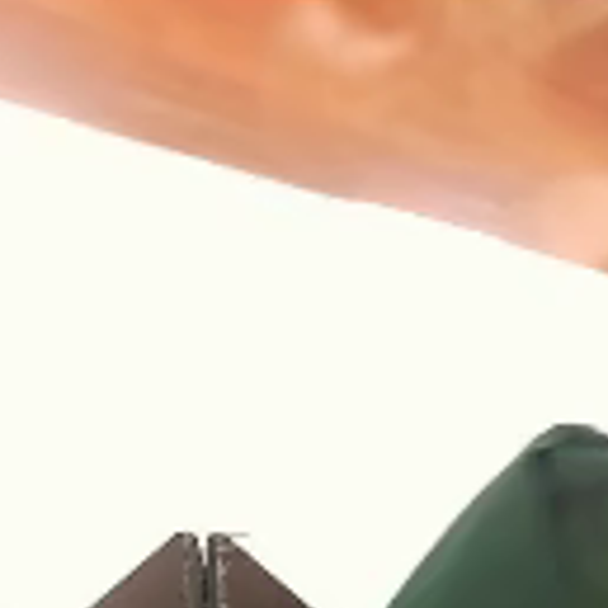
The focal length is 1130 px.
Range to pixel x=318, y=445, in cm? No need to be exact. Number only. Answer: 72
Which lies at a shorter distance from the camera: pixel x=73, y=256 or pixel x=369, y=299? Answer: pixel x=73, y=256
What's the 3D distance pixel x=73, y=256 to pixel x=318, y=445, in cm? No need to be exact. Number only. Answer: 21
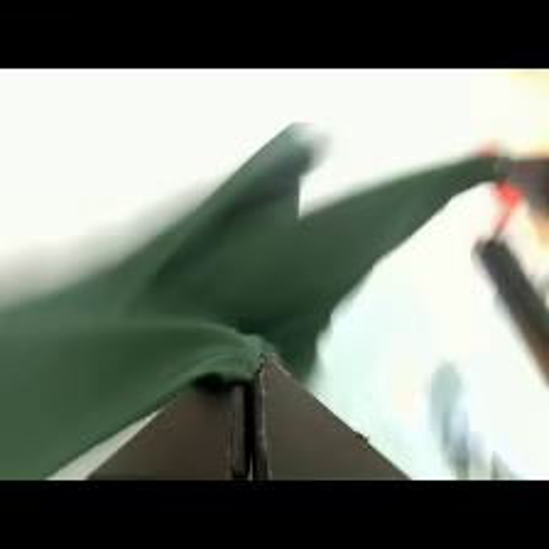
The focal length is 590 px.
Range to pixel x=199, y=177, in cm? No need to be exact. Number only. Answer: 74
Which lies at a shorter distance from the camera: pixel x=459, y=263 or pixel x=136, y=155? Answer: pixel x=136, y=155
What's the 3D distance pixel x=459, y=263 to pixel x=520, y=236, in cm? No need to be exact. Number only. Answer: 43
